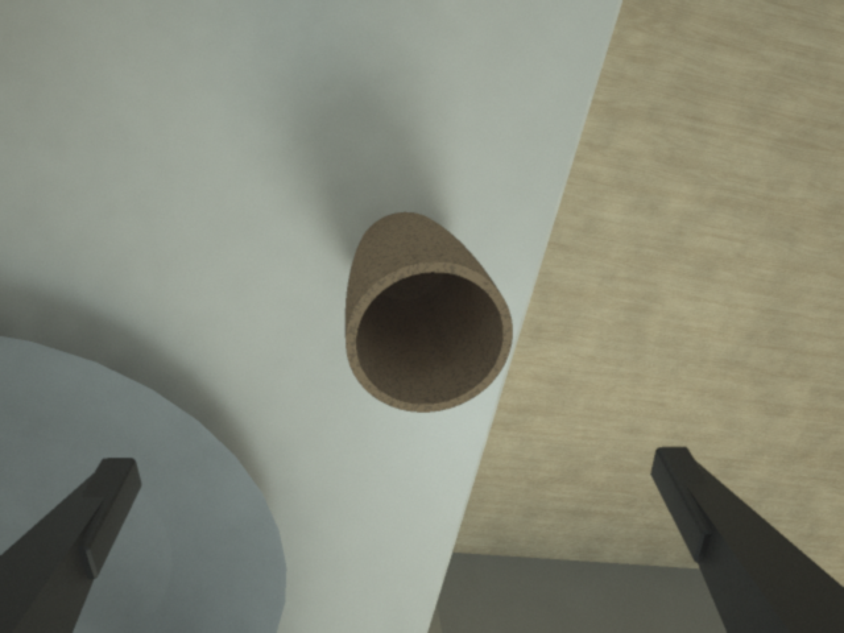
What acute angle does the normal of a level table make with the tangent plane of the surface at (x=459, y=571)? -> approximately 0°
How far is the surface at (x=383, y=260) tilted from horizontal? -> approximately 88°
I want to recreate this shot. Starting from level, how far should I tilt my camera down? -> approximately 63°
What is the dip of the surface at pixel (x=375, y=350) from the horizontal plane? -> approximately 87°
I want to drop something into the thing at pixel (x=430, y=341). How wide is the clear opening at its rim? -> approximately 4.0 centimeters
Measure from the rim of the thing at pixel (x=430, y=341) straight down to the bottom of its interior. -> approximately 6.0 centimeters
